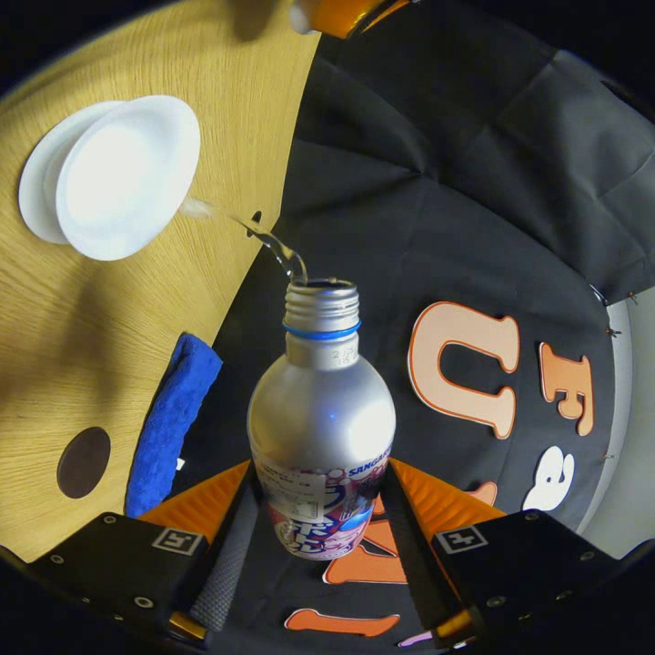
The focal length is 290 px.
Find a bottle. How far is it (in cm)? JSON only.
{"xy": [321, 418], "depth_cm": 8.5}
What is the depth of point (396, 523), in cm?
9.2
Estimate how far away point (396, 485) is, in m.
0.106
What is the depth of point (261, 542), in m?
0.392
